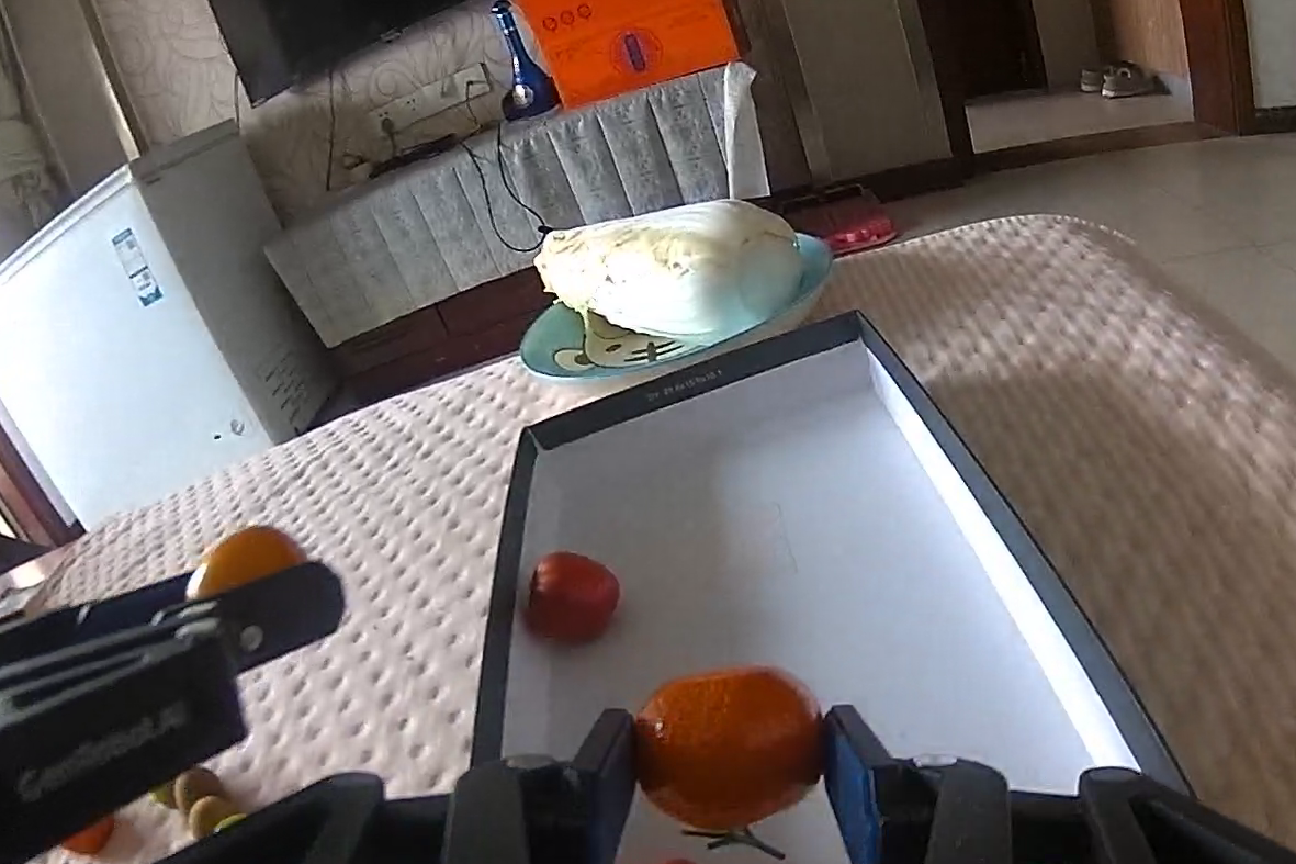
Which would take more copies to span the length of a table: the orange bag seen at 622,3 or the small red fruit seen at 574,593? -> the small red fruit
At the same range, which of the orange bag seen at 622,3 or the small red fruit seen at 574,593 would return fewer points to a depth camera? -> the small red fruit
